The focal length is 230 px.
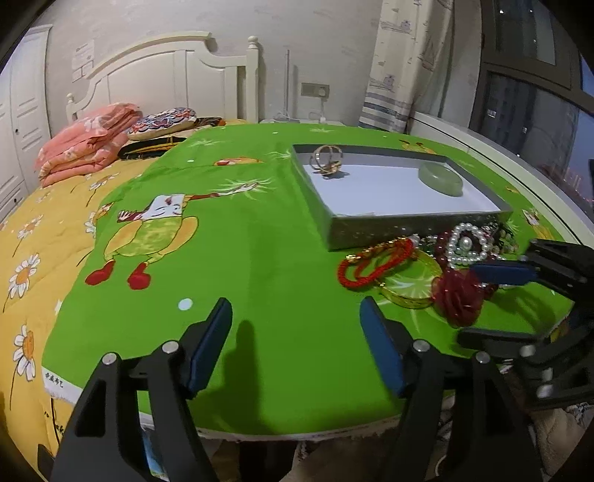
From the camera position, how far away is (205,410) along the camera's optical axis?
9.0 centimetres

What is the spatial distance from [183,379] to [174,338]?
0.231ft

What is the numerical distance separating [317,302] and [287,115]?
140.6 centimetres

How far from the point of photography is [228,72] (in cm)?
102.1

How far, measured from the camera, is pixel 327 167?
27.9cm

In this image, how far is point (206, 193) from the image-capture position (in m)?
0.242

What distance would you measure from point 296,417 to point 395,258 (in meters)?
0.130

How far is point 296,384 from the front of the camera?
4.17 inches

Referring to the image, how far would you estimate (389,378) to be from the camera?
0.232 ft

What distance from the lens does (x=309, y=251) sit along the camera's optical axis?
18.1 cm

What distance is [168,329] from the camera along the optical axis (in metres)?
0.123

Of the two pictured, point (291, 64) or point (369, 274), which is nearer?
point (369, 274)

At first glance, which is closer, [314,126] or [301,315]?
[301,315]

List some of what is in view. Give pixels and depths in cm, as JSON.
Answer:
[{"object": "grey tray", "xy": [415, 226], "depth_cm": 18.0}, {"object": "table", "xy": [259, 241], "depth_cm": 18.7}]

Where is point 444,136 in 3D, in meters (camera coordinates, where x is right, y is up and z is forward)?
(0.557, 0.403, 0.657)

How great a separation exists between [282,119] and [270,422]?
4.657 ft

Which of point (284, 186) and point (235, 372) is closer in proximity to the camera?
point (235, 372)

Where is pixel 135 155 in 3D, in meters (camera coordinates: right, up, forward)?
(-0.774, 0.429, 0.842)
